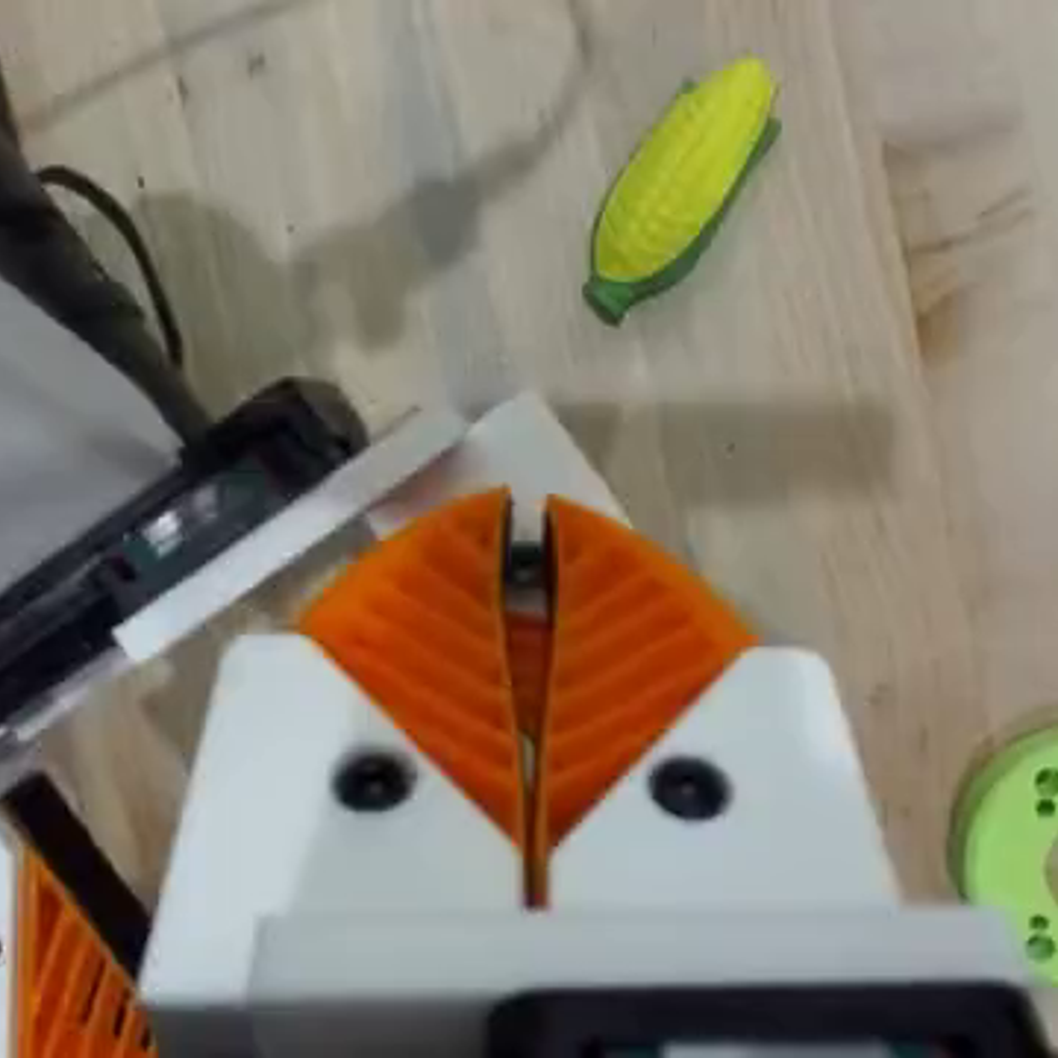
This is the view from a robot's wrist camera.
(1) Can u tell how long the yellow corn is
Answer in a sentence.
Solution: I'd say 9.4 cm.
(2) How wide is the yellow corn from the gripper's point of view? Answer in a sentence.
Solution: It's about 3.5 cm across.
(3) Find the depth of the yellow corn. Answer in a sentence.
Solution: The camera is 33.3 cm from the yellow corn.
